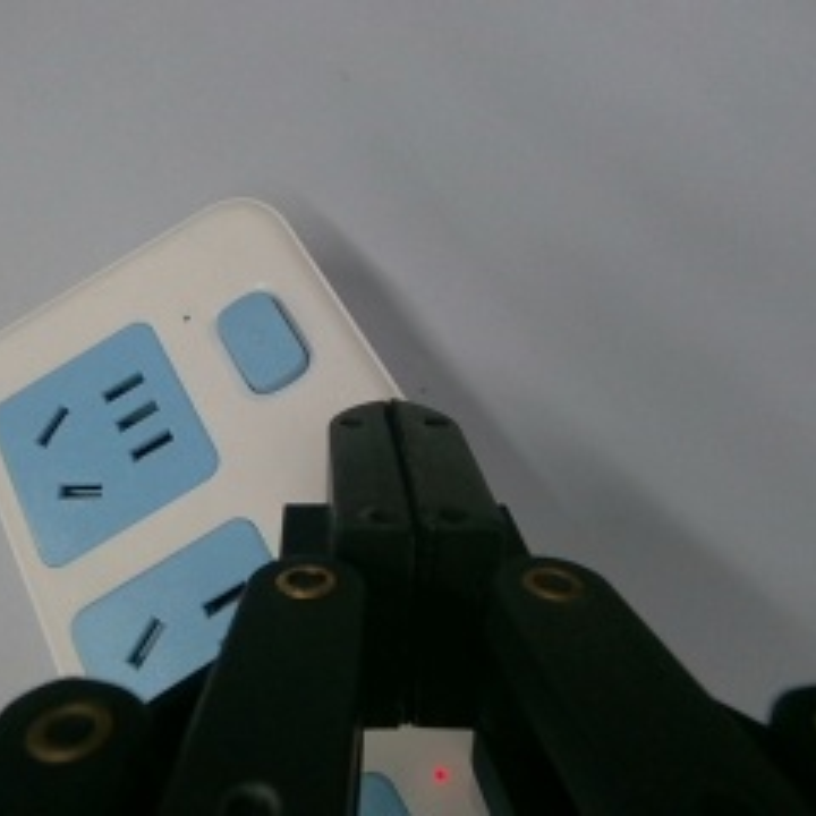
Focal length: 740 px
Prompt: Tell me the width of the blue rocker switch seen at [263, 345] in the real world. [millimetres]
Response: 12 millimetres

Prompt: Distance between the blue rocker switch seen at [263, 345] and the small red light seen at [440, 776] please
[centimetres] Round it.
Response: 7 centimetres

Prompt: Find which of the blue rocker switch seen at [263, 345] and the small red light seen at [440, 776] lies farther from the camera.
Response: The blue rocker switch

